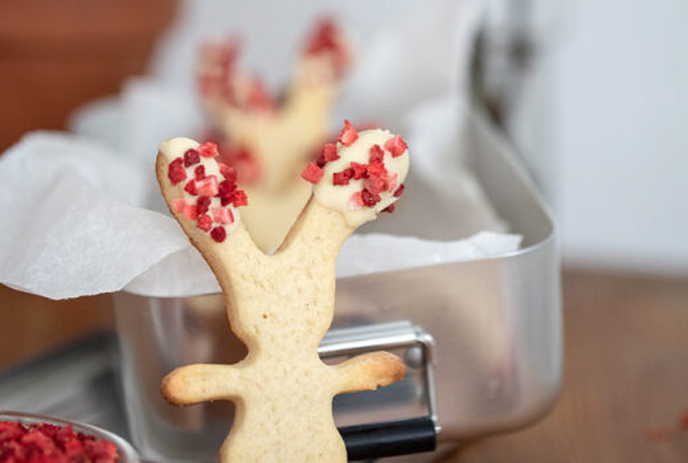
### Jaw opening for the cookie arm at <201, 384> in centimeters?
About 0.8 cm.

### How far is the cookie arm at <201, 384> away from the cookie ear at <205, 204> in centimeters?
About 3.8 cm.

### I'm curious how long the cookie arm at <201, 384> is. Use centimeters.
About 1.7 cm.

### Width of the cookie ear at <205, 204> please. Use centimeters.
About 1.5 cm.

### Please, the length of the cookie ear at <205, 204> in centimeters?
About 3.1 cm.

